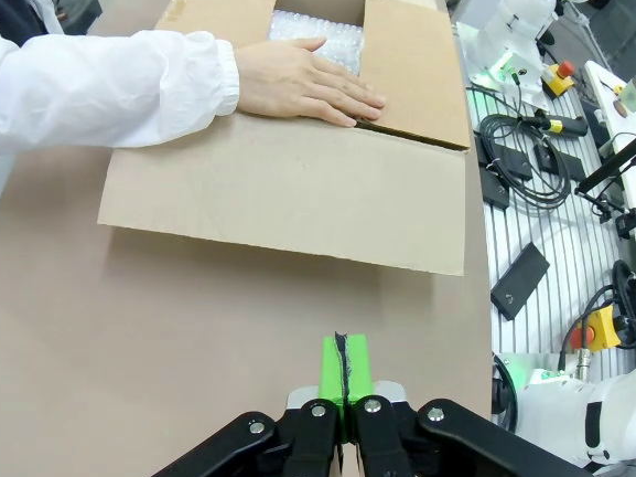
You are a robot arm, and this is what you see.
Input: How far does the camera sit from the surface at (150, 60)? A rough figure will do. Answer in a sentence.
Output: Measured from the camera, the surface at (150, 60) is 272 millimeters away.
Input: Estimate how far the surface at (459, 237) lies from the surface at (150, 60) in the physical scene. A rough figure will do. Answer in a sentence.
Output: Measured in 3D, the distance from the surface at (150, 60) to the surface at (459, 237) is 302 millimeters.
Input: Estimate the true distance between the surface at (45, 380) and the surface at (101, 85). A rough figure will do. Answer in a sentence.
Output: Taking depth into account, the surface at (45, 380) and the surface at (101, 85) are 278 millimeters apart.
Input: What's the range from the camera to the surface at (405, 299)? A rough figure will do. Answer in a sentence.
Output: As far as I can tell, the surface at (405, 299) is 420 millimeters from the camera.
